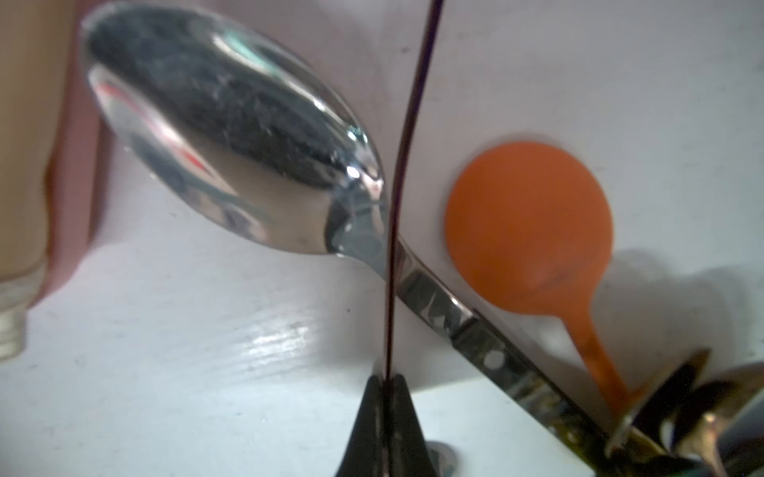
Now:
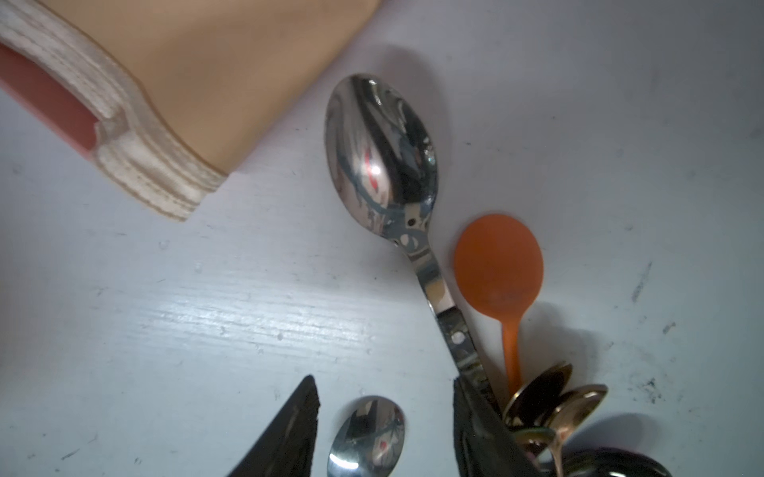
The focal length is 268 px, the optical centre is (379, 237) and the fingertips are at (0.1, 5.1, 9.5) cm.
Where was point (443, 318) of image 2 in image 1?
[461, 341]
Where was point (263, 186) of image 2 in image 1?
[146, 248]
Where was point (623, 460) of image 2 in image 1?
out of view
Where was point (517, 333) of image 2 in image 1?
[592, 322]
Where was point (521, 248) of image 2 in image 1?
[560, 184]
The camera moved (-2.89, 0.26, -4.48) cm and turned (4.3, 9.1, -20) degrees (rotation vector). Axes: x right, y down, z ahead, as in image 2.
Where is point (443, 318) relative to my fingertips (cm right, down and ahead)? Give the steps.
Same point in image 1: (461, 341)
Lens distortion: small
Without the rotation = (461, 341) rotated by (-4.3, -9.1, 20) degrees = (375, 377)
Parallax in x = 375 − 443 = -68 px
Pixels from centre = 375 − 379 = -4 px
Depth = (focal length × move right − pixels from centre × move ahead) / parallax = (268 × (-2.89) − (-4) × (-4.48)) / (-68) = (-774.52 − 17.92) / (-68) = -792.44 / (-68) = 11.7 cm
Right of the camera ≈ 2.8 cm
Down from the camera ≈ 3.3 cm
Offset = (right, down, depth) − fingertips = (2.8, 3.3, 11.7) − (0.1, 5.1, 9.5) = (2.7, -1.8, 2.2) cm
Between the fingers? no
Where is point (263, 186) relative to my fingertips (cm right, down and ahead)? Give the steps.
Same point in image 1: (146, 248)
Lens distortion: small
Without the rotation = (146, 248) rotated by (-4.3, -9.1, 20) degrees = (70, 169)
Parallax in x = 70 − 263 = -193 px
Pixels from centre = 70 − 379 = -309 px
Depth = (focal length × move right − pixels from centre × move ahead) / parallax = (268 × (-2.89) − (-309) × (-4.48)) / (-193) = (-774.52 − 1384.32) / (-193) = -2158.84 / (-193) = 11.2 cm
Right of the camera = (x − centre x) × depth / focal length = (263 − 379) × 11.2 / 268 = -4.8 cm
Down from the camera = (y − centre y) × depth / focal length = (186 − 237) × 11.2 / 268 = -2.1 cm
Offset = (right, down, depth) − fingertips = (-4.8, -2.1, 11.2) − (0.1, 5.1, 9.5) = (-4.9, -7.2, 1.7) cm
Between the fingers? no
